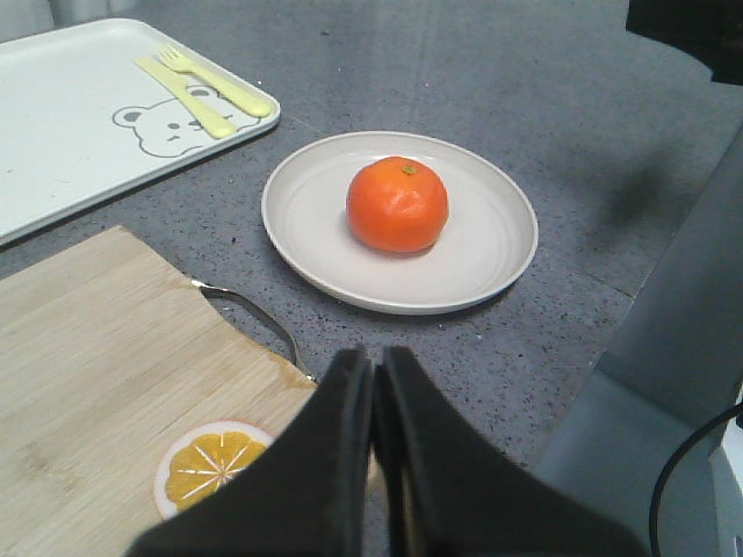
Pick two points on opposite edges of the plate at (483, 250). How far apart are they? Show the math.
Physical size: about 19.5 cm
Edges: (264, 222), (536, 222)
Size in pixels = 536 - 264 = 272 px
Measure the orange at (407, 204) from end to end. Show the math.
Physical size: about 7.1 cm
Edges: (346, 204), (447, 204)
Size in pixels = 447 - 346 = 101 px
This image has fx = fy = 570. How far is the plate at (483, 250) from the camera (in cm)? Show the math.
Depth = focal length * physical size / size in pixels = 570 * 19.5 / 272 = 40.9 cm
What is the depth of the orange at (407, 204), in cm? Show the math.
Depth = focal length * physical size / size in pixels = 570 * 7.1 / 101 = 40.1 cm
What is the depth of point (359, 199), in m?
0.393
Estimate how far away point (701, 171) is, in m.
0.541
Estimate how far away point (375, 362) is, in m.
0.345
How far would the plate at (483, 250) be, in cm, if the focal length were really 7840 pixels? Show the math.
Depth = focal length * physical size / size in pixels = 7840 * 19.5 / 272 = 562.1 cm
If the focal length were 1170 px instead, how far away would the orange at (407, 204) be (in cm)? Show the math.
Depth = focal length * physical size / size in pixels = 1170 * 7.1 / 101 = 82.2 cm
